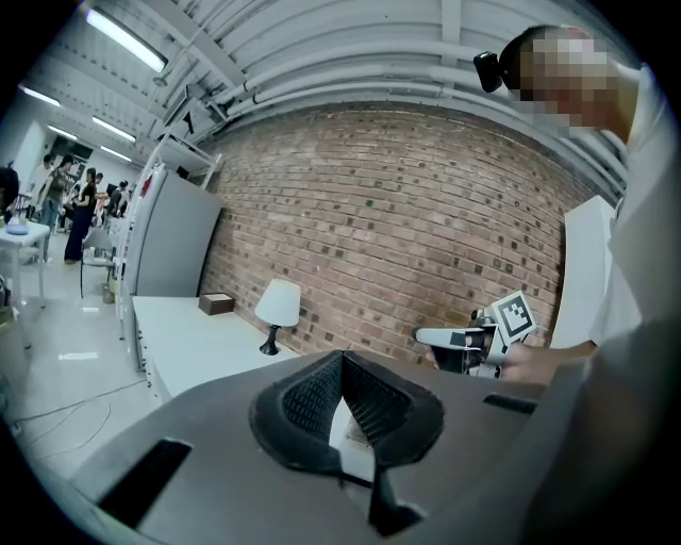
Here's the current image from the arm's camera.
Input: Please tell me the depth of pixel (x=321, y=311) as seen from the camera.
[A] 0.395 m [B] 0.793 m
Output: B
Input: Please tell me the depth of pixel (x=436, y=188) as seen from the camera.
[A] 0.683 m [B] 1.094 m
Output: A
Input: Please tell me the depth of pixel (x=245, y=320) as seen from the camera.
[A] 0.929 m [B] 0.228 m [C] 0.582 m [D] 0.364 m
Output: A
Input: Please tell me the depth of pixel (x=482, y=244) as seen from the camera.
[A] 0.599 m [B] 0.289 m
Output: A
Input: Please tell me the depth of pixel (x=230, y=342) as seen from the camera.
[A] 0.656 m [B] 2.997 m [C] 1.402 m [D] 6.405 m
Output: A
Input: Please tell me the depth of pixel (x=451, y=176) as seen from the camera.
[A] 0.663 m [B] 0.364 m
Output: A
